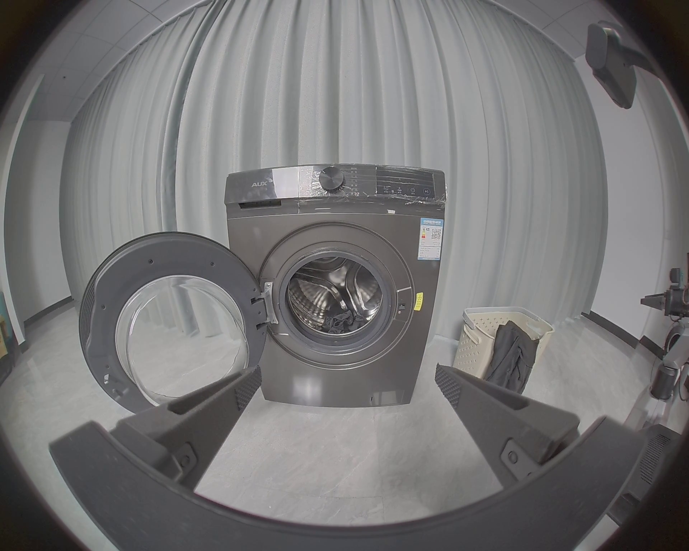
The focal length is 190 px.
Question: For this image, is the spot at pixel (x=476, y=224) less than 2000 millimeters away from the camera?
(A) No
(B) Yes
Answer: B

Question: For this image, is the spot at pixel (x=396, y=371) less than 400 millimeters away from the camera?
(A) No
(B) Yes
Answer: A

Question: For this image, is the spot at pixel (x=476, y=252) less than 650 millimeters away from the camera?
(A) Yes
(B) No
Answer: B

